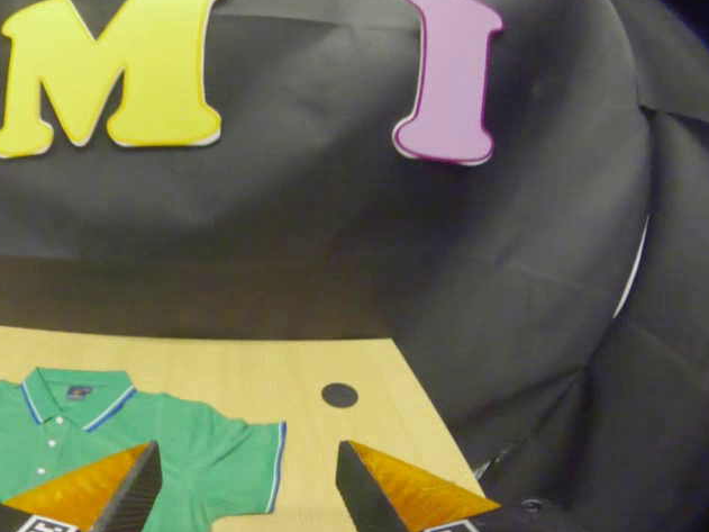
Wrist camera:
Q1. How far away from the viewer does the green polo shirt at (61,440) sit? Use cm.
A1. It's 26.6 cm away.

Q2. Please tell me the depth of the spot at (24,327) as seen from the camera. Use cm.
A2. Around 43.6 cm.

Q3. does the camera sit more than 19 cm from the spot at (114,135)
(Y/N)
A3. Y

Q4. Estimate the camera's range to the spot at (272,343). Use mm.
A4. Approximately 559 mm.

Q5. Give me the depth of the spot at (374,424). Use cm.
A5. 40.9 cm or so.

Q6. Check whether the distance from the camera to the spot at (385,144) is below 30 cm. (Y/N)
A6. N

